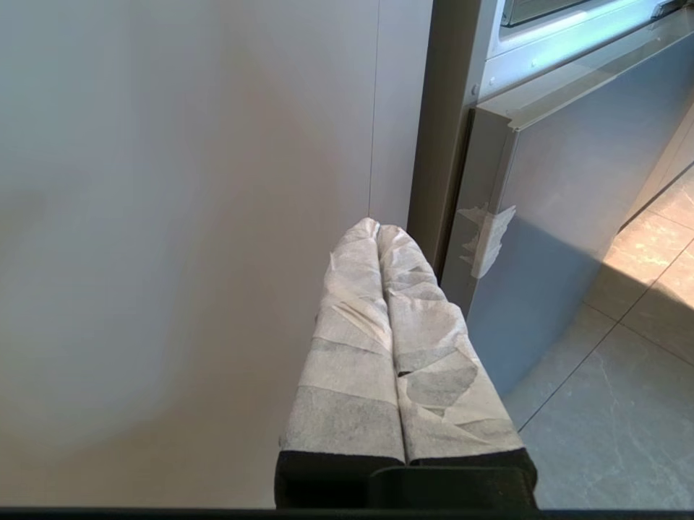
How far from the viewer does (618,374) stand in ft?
3.91

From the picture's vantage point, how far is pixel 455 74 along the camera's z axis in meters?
0.46

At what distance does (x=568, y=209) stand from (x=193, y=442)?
1.882 feet

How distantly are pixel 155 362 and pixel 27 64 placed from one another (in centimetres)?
24.2

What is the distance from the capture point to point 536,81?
528 millimetres

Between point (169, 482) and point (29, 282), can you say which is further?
point (169, 482)

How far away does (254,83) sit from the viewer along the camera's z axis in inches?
12.70

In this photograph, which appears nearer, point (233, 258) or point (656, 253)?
point (233, 258)

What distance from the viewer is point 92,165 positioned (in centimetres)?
27.4

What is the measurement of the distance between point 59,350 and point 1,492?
136 mm

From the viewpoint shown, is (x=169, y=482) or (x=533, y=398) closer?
(x=169, y=482)

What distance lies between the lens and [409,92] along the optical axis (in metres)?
0.45

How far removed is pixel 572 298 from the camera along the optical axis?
3.406 feet

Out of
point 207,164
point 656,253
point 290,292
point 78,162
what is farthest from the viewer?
point 656,253

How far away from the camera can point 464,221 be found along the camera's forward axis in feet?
1.80

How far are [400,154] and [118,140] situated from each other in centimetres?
28.4

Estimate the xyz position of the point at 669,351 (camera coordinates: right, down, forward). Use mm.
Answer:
(837, 238, 1246)

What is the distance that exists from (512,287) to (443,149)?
268mm

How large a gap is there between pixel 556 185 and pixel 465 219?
0.14 meters

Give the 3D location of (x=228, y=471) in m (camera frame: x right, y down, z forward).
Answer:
(-0.145, 0.257, 0.567)

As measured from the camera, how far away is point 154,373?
0.39m

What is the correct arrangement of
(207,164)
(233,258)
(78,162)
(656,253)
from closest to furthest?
1. (78,162)
2. (207,164)
3. (233,258)
4. (656,253)

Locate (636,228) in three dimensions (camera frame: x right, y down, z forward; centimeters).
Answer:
(97.0, -10.6, 161.5)
